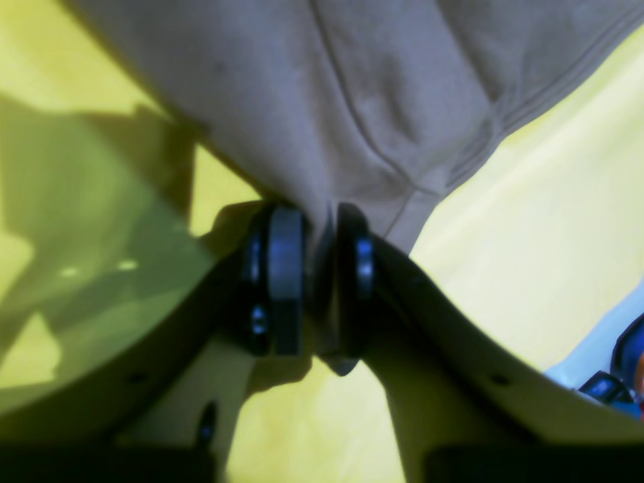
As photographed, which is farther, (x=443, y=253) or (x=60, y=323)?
(x=443, y=253)

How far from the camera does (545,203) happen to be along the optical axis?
0.196m

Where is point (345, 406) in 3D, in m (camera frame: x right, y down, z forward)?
(0.012, 0.086, 0.192)

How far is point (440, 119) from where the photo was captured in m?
0.126

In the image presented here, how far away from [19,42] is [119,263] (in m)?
0.058

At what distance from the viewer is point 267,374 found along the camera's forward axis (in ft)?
0.505

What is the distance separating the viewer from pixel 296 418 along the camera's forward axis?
0.582 feet

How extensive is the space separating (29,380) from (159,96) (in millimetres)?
94

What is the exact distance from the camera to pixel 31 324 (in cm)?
10.2

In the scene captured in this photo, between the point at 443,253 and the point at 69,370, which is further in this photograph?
the point at 443,253

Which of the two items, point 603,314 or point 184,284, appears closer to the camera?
point 184,284

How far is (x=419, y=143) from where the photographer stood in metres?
0.126

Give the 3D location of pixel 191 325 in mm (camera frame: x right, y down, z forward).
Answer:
(-25, 16, 69)

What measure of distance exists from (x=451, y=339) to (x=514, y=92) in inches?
4.43

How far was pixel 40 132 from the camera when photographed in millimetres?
86

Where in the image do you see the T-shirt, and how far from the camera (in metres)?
(366, 87), 0.112 metres

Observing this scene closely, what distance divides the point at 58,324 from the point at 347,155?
101 millimetres

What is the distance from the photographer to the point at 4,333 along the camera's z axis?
0.100 meters
